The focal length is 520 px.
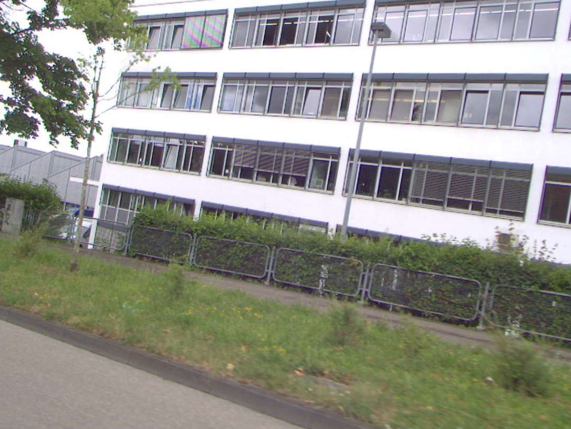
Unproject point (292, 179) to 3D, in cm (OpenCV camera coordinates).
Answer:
(37, -180, 2834)

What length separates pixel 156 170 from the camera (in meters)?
33.3

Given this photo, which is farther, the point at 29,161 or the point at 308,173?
the point at 29,161

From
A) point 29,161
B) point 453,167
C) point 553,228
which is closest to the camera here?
point 553,228

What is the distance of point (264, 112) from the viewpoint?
95.8ft

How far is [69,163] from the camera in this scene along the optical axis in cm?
7413

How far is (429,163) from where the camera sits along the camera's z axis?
78.9 ft

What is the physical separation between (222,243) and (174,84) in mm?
5491

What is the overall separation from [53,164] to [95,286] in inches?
2787

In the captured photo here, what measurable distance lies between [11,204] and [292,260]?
11.0 meters

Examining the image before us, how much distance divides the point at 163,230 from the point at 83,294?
783 centimetres

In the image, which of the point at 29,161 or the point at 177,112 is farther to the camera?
the point at 29,161

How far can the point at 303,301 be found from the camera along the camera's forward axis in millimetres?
10600

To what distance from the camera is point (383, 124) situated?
25383mm

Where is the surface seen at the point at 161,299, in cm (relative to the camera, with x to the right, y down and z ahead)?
(-172, 114, 729)

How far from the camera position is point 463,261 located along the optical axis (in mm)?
10684

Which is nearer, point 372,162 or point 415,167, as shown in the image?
point 415,167

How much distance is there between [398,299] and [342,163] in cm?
1567

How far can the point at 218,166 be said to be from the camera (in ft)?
123

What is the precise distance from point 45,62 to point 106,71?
6.79 metres

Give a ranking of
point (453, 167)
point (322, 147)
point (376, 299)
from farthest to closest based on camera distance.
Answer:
point (322, 147), point (453, 167), point (376, 299)

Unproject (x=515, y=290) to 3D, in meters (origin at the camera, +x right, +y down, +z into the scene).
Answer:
(4.39, 1.39, 9.90)

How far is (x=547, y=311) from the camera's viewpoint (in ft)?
31.5
